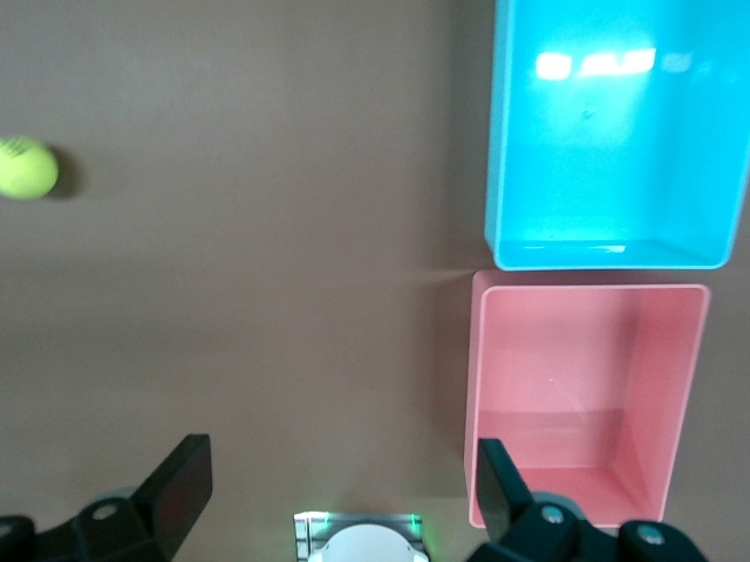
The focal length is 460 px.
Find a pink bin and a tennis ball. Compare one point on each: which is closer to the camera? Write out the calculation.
Pink bin: at (581, 368), depth ~ 60.6 cm
Tennis ball: at (27, 160), depth ~ 50.5 cm
Compare the depths: 50.5 < 60.6
Answer: tennis ball
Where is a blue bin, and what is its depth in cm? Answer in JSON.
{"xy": [621, 111], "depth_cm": 52.2}
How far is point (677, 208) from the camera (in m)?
0.53
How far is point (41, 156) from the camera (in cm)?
51.7
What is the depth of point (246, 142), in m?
0.54
